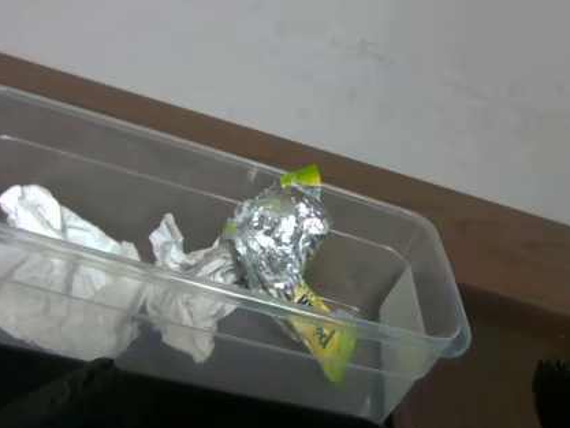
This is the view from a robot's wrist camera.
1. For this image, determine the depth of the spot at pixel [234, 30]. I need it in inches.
21.7
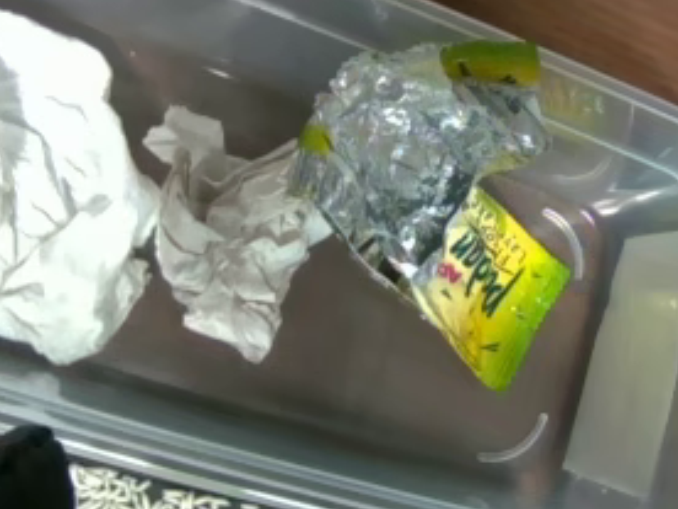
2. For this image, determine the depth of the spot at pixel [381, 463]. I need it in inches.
11.7
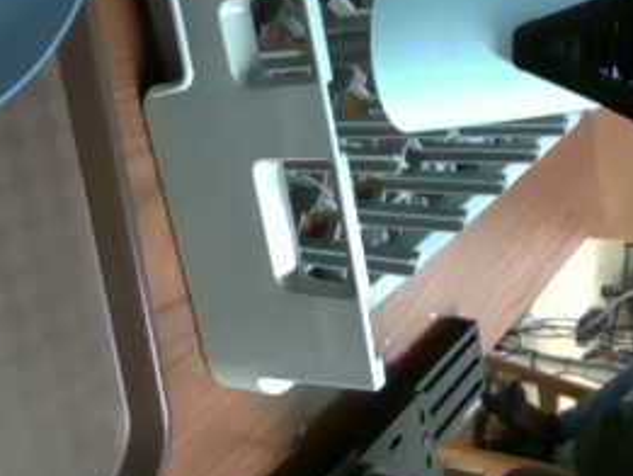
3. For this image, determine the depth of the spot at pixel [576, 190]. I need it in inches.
33.3
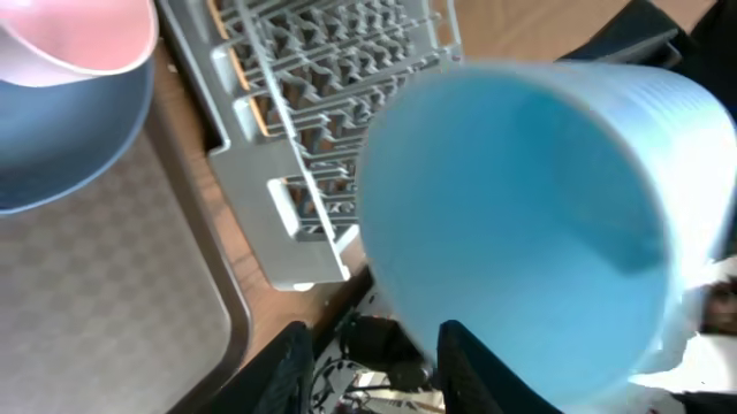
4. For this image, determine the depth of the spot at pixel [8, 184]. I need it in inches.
8.0
